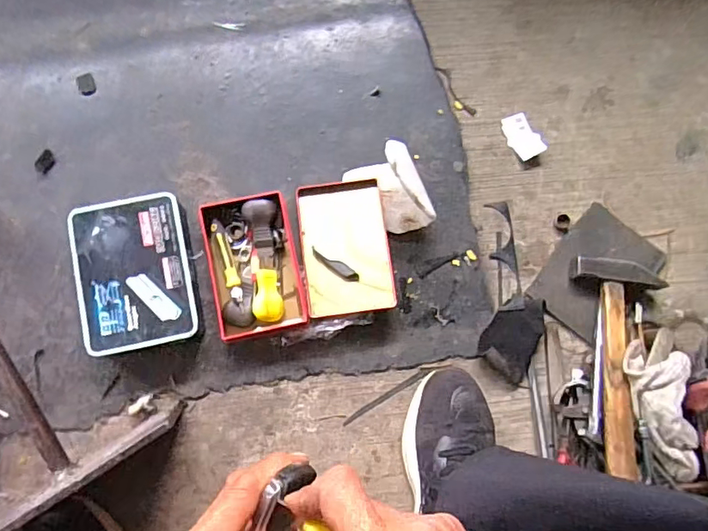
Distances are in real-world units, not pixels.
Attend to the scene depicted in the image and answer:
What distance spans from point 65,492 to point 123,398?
0.115 metres

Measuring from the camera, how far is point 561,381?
612 millimetres

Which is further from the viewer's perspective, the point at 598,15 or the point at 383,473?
the point at 598,15

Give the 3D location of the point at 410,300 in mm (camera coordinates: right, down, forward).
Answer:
(65, 40, 609)

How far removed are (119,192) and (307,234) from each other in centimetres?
21.8

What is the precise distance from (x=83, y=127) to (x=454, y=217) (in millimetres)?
442

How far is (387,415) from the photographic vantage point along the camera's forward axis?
59.5cm

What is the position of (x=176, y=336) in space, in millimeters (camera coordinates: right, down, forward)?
(-182, 73, 533)

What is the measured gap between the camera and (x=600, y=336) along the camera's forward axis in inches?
23.59

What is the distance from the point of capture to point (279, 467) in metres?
0.293

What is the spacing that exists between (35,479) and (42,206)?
0.293m

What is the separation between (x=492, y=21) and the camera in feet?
2.167

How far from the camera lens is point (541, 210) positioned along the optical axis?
0.641m

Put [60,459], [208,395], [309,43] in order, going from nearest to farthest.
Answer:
[60,459]
[208,395]
[309,43]

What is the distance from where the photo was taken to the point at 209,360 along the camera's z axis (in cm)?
57.3

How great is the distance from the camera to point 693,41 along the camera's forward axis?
0.662 m

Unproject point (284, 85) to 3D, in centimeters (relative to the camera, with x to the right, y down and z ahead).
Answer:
(-8.3, -21.4, 62.2)

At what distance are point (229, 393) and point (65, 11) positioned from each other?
487 mm

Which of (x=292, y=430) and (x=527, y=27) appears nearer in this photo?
(x=292, y=430)

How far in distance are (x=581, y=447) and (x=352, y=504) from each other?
0.443 meters

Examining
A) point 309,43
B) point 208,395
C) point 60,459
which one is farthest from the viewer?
point 309,43

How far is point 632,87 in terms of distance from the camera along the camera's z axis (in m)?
0.664

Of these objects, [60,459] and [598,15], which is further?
[598,15]
